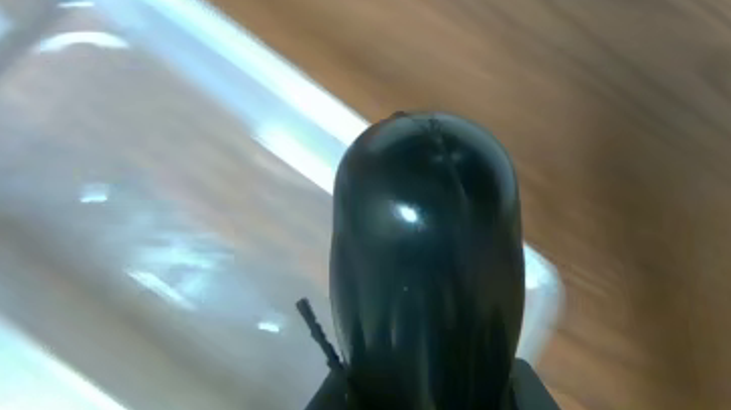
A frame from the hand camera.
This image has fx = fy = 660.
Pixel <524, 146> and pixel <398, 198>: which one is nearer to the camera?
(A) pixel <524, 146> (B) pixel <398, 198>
B
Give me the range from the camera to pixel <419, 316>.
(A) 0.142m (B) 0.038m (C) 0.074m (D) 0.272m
C
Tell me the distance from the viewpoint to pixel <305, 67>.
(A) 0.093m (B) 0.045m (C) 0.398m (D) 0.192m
C
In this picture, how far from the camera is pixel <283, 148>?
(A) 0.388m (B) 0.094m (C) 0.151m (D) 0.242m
A
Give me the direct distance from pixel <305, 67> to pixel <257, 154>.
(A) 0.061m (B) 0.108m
A
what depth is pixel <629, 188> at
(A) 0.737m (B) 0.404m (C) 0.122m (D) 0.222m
B
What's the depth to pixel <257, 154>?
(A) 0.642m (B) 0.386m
B
